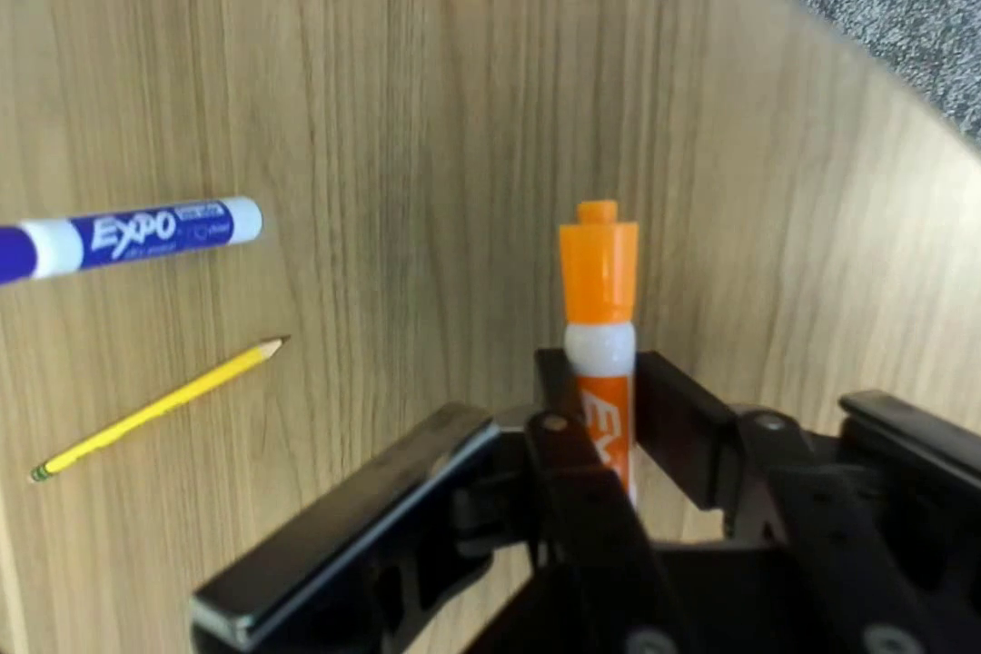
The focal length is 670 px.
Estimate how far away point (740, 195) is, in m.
0.202
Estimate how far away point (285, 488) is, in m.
0.293
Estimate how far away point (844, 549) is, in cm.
8.5
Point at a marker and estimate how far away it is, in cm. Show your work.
Position in the image: (597, 242)
Opposite edges: (566, 352), (635, 352)
Apparent size = 635 - 566 = 69 px
Physical size ≈ 1.6 cm
Distance from the camera = focal length · physical size / apparent size = 670 · 1.6 / 69 = 15.5 cm
